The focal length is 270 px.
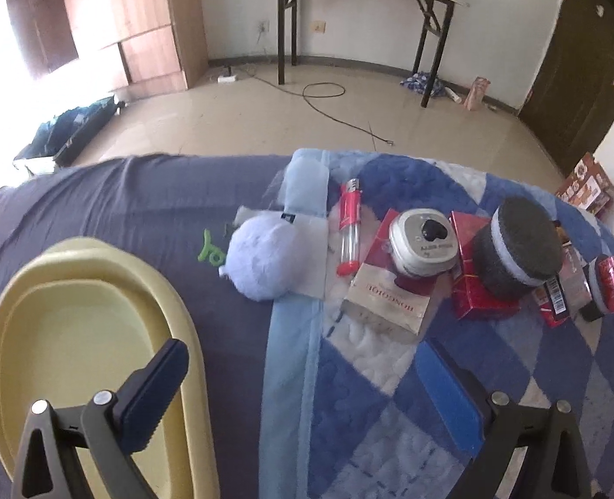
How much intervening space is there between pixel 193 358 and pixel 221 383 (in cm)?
3.4

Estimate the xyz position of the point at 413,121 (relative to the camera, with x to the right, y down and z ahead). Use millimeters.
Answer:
(592, -721, 1290)

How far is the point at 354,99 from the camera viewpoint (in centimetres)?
134.3

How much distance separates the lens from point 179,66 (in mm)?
1165

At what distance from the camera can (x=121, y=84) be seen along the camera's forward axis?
1.145 meters

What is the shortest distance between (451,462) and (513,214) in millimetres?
194

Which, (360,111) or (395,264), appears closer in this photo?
(395,264)

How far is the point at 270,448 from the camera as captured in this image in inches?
5.68

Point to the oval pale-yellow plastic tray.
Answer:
(33, 308)

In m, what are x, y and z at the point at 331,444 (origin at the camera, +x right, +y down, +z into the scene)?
(0.017, 0.132, 0.147)

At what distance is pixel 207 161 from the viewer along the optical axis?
0.269 m

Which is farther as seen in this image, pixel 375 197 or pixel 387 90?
pixel 387 90

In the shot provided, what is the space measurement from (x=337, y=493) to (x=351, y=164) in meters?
0.283

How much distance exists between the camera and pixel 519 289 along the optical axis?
15.2 cm

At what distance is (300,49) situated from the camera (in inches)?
60.20

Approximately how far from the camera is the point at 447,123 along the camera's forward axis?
4.395 ft

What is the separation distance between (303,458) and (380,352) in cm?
9.5
